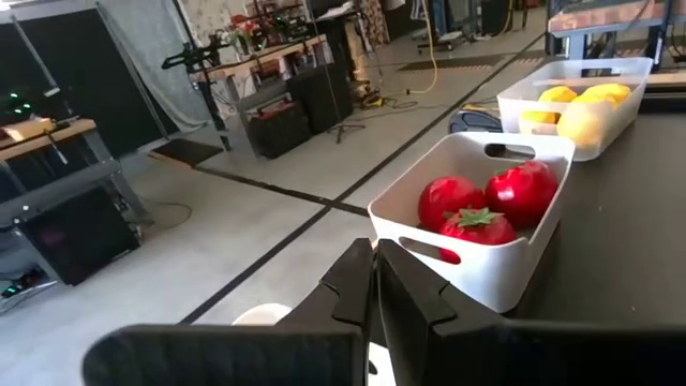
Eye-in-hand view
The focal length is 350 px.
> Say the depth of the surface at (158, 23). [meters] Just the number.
4.044
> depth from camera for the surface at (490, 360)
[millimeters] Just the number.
40
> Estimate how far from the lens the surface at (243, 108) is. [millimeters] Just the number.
3306
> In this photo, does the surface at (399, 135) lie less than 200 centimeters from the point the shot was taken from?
No
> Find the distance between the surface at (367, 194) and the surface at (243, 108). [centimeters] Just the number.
174.4
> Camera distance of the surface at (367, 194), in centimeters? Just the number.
223.8
